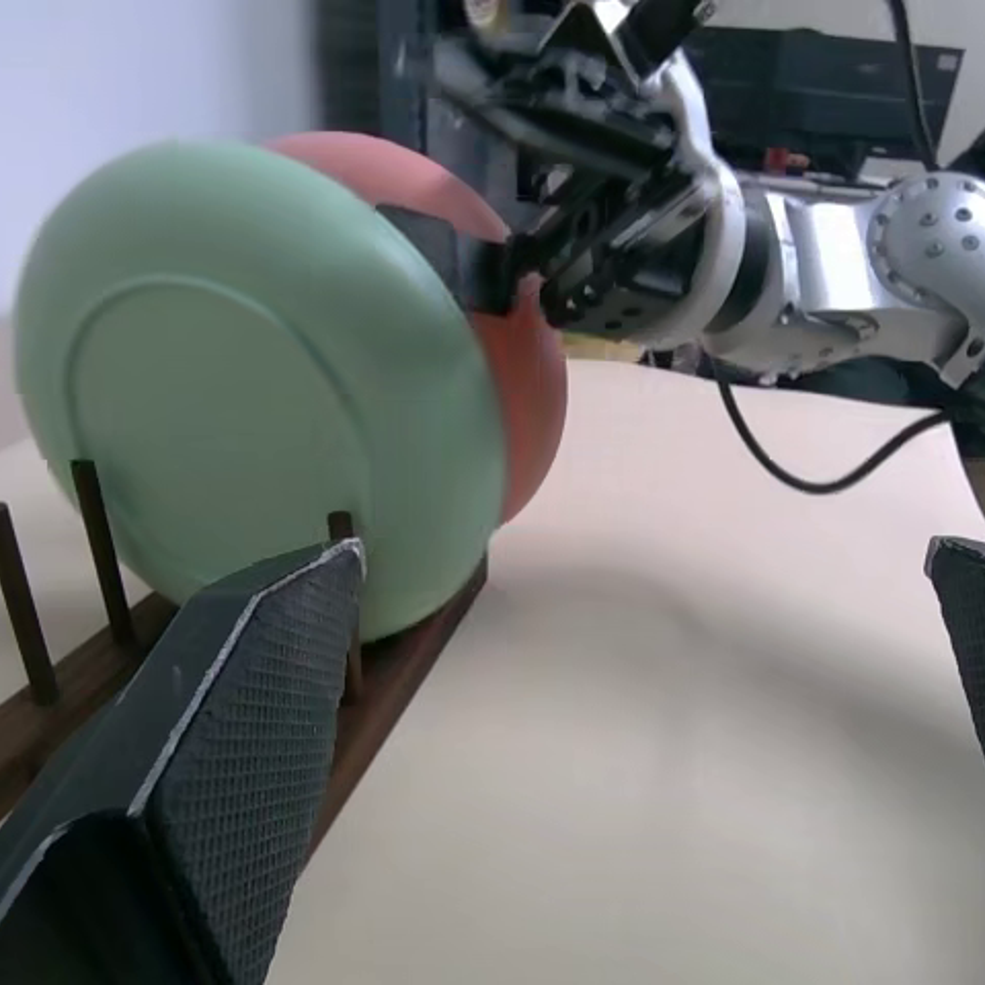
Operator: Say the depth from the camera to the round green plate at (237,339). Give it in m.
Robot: ~0.247 meters.
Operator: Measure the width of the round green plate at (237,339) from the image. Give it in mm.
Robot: ~179 millimeters.
